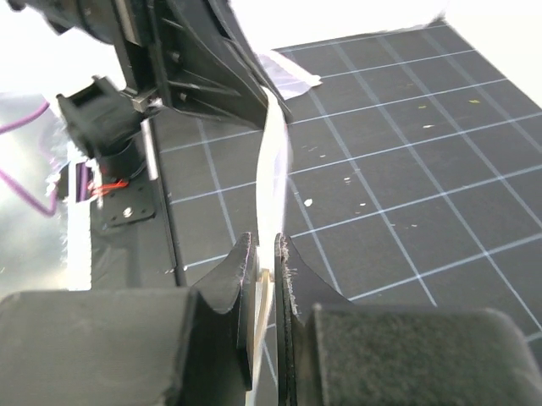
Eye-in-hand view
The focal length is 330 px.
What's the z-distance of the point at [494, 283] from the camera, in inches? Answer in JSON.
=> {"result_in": 16.7}
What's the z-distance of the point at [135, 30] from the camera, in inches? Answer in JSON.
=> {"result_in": 7.0}
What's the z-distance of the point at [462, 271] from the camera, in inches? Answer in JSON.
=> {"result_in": 17.0}
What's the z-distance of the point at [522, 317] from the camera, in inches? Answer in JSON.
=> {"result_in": 15.8}
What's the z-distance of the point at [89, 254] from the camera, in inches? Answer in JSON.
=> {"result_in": 16.9}
